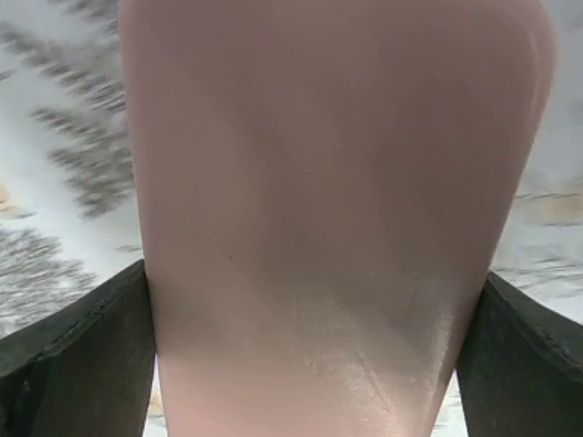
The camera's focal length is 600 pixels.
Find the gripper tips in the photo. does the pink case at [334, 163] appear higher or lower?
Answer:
Higher
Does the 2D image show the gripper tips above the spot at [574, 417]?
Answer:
Yes
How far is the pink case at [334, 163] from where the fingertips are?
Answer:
Around 5 cm
